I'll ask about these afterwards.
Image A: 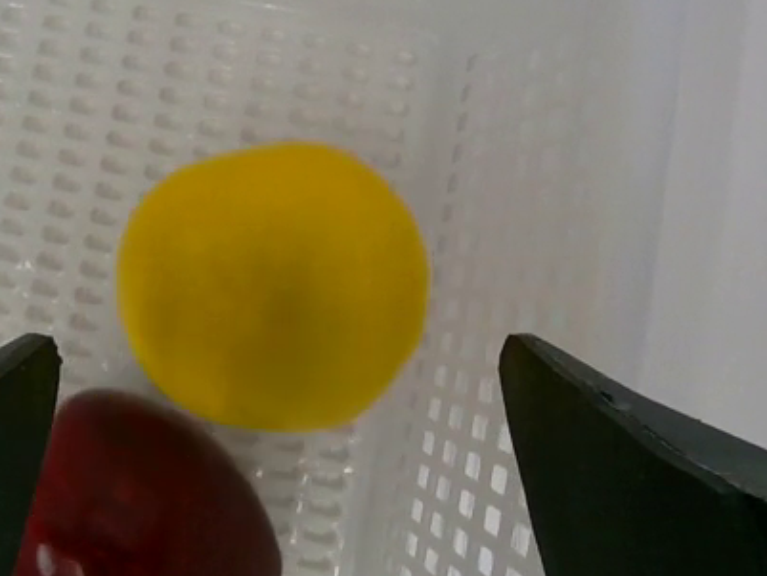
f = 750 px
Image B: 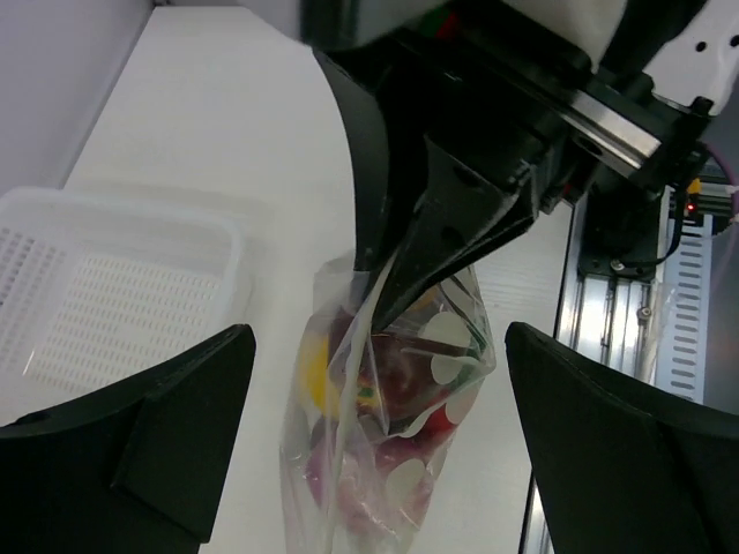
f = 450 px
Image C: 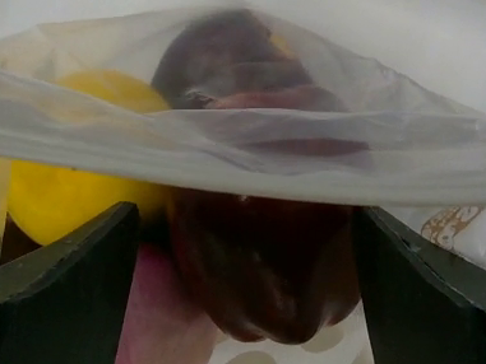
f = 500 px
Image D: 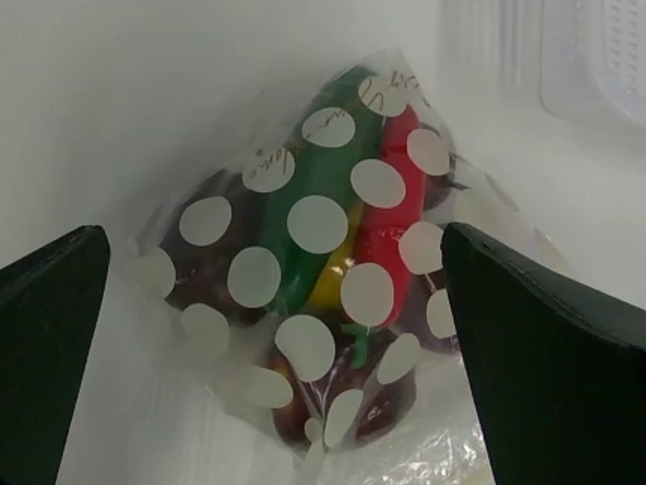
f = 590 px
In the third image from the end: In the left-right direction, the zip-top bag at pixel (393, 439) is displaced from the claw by 0.8 centimeters right.
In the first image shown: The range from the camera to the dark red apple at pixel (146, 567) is 18.7 centimeters.
